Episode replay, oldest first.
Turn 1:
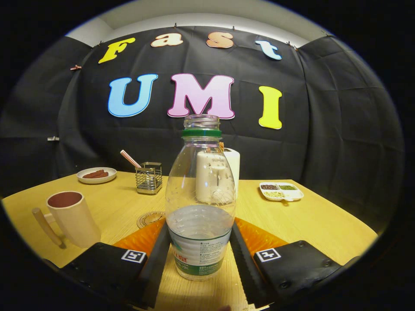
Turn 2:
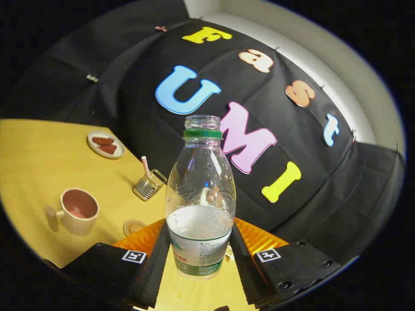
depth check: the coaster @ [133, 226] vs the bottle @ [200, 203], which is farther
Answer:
coaster
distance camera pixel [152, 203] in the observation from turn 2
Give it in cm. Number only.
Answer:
43.5
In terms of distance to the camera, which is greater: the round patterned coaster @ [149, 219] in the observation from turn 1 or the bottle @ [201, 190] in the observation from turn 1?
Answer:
round patterned coaster
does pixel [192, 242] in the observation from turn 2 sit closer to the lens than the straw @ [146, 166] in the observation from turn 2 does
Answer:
Yes.
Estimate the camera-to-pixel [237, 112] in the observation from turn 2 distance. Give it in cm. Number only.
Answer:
72.1
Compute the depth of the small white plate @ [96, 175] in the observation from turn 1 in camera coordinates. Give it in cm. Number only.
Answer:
51.0
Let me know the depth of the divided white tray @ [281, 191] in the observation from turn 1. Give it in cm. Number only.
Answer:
43.1
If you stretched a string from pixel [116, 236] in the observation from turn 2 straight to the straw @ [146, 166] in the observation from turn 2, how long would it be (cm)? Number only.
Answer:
26.3
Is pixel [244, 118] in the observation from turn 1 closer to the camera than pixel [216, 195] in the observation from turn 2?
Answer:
No.
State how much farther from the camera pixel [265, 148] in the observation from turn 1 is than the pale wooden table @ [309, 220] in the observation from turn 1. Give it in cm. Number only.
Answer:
47.6
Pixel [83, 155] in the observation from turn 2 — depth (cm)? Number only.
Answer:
39.9
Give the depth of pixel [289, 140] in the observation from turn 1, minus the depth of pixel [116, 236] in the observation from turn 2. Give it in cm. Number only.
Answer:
50.6
